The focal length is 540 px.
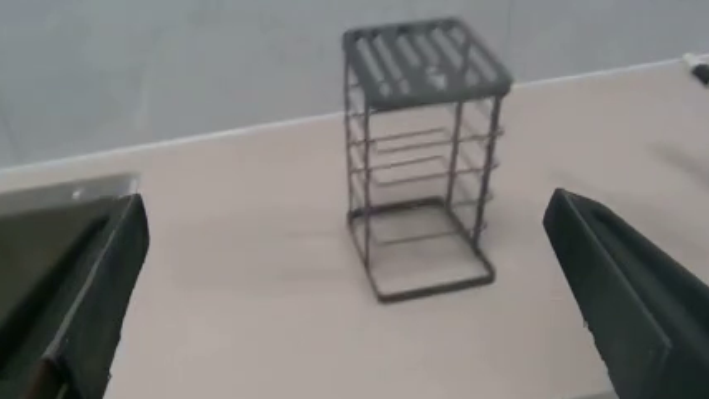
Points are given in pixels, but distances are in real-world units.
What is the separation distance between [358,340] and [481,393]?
0.10 meters

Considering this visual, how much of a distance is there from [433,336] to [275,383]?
0.13 m

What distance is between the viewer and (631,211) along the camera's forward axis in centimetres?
60.1

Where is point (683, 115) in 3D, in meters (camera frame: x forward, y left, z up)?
(0.815, -0.470, 0.119)

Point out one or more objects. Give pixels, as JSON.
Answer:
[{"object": "wire rack", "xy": [428, 163]}]

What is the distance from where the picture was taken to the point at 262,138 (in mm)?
787

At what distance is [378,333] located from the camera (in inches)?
17.44

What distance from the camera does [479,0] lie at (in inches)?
33.18

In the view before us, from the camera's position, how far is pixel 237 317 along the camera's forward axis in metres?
0.46

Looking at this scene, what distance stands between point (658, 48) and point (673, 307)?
40.80 inches

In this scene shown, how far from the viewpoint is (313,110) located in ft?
2.79

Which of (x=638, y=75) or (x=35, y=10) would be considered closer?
(x=35, y=10)

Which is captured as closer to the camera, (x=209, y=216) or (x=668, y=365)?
(x=668, y=365)

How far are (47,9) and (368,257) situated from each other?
0.52 m

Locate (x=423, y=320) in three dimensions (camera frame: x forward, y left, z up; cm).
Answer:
(45.6, -5.7, -10.4)

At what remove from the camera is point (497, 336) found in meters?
0.44

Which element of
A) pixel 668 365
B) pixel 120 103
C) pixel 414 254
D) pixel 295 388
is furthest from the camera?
pixel 120 103

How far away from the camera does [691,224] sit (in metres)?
0.58
